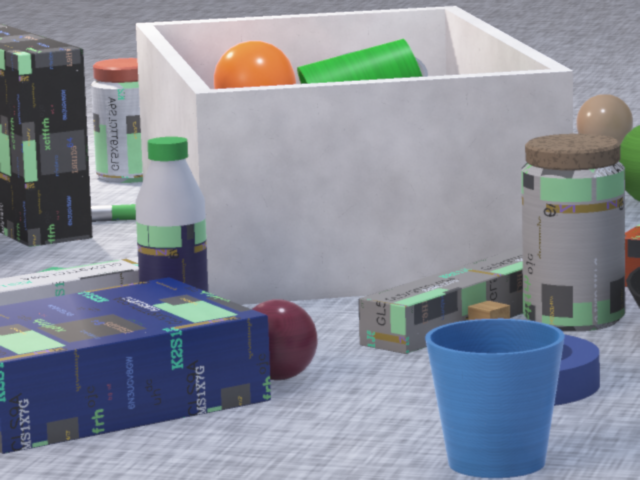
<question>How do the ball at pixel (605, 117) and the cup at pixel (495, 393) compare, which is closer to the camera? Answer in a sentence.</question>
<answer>The cup is closer to the camera.</answer>
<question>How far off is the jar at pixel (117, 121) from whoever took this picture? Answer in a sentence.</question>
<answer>I'd say 255 cm.</answer>
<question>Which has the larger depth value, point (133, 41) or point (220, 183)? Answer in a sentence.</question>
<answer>Point (133, 41) is further away.</answer>
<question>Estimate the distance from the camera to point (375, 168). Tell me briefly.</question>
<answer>Approximately 208 cm.</answer>
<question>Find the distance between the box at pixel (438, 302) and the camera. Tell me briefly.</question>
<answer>Depth: 195 cm.</answer>
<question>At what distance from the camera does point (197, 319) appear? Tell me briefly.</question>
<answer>Looks like 180 cm.</answer>
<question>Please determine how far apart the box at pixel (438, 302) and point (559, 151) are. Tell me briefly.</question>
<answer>Around 14 cm.</answer>
